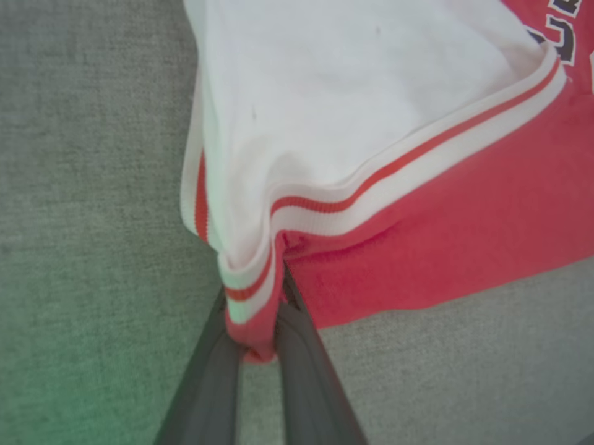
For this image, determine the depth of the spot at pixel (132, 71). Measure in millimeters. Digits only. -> 79
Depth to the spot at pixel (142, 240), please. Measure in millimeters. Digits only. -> 81
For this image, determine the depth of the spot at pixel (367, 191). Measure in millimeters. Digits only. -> 95
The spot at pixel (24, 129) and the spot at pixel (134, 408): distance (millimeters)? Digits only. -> 82
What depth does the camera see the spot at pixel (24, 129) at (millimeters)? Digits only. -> 69
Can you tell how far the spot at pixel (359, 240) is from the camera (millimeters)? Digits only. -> 99
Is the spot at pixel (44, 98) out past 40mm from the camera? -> yes
